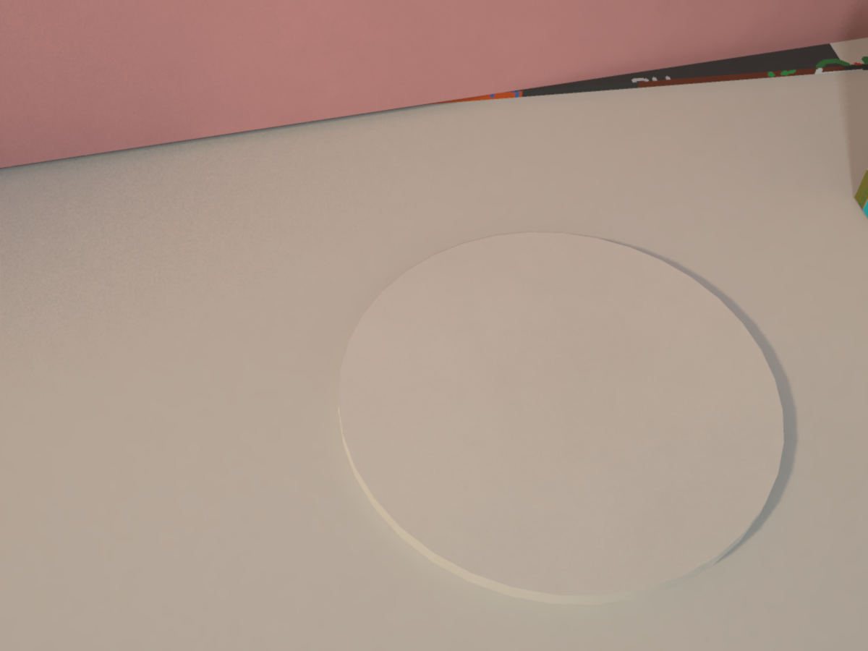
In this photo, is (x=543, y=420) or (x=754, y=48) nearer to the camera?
(x=543, y=420)

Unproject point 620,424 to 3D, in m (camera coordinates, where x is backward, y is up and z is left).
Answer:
(-0.237, -0.022, -0.041)

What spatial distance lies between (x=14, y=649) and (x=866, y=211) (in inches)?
9.13

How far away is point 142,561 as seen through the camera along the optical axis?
217 mm

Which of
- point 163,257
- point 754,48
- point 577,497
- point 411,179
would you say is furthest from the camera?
point 754,48

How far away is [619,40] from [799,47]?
0.209ft

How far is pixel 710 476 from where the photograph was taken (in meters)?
0.230

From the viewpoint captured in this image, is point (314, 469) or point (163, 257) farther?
point (163, 257)

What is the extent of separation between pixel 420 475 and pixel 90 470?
71 mm

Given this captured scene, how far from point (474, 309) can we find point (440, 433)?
37 mm

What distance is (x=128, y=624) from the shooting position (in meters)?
0.209

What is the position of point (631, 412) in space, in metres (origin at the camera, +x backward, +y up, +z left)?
(-0.240, -0.020, -0.044)

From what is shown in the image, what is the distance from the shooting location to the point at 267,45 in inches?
11.02

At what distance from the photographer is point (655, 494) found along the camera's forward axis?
0.742 feet

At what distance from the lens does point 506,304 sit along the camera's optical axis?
25.9 cm

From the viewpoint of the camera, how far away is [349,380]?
0.243 m

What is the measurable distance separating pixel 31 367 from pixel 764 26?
0.229 m

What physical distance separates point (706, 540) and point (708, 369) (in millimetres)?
45

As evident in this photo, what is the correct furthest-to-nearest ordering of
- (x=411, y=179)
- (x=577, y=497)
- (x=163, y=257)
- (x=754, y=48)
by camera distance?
1. (x=754, y=48)
2. (x=411, y=179)
3. (x=163, y=257)
4. (x=577, y=497)

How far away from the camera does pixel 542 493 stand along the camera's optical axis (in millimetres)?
226

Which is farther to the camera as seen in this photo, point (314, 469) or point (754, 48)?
point (754, 48)

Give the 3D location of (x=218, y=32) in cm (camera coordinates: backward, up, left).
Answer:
(-27.3, 7.5, 5.5)

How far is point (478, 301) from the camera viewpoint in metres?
0.259
